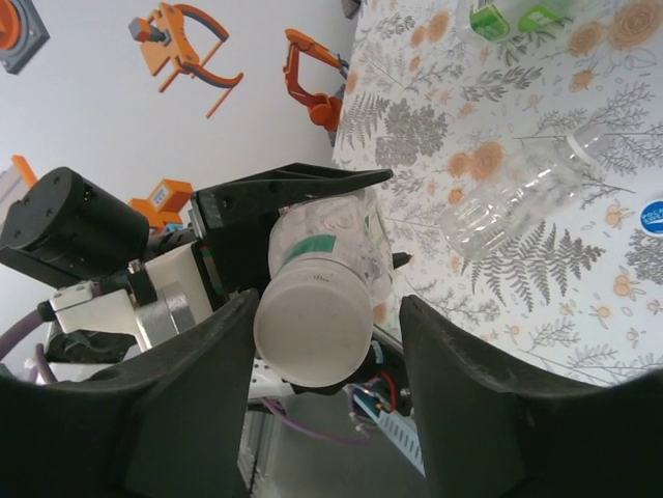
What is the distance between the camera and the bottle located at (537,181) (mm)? 404
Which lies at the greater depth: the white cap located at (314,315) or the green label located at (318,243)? green label
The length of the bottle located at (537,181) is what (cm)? 19.5
